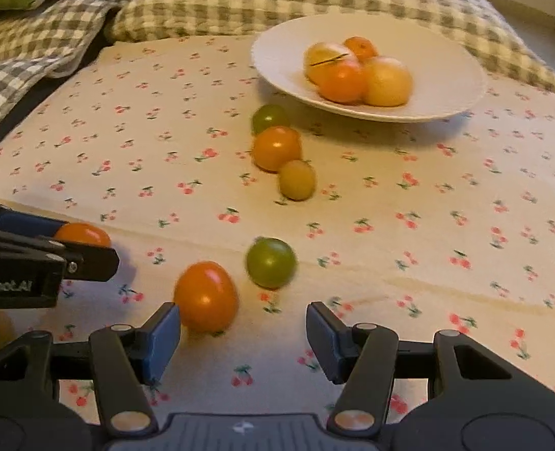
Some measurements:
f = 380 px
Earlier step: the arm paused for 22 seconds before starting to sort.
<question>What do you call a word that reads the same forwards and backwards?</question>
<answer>It is called a palindrome.</answer>
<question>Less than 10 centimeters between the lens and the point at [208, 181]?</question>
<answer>no</answer>
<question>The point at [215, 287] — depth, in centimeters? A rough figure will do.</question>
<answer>approx. 18 centimeters</answer>
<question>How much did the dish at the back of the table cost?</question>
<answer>Can't tell from the photo.</answer>
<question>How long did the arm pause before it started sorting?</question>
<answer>It paused for 22 seconds.</answer>
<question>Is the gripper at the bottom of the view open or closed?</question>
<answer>The gripper is open.</answer>
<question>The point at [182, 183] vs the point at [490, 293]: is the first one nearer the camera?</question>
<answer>no</answer>
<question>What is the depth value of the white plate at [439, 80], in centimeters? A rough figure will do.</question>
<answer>approx. 31 centimeters</answer>
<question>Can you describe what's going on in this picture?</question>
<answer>Black gripper fingers reach over a table with a floral cloth, where small orange and green round items lie near a white plate holding more round items.</answer>
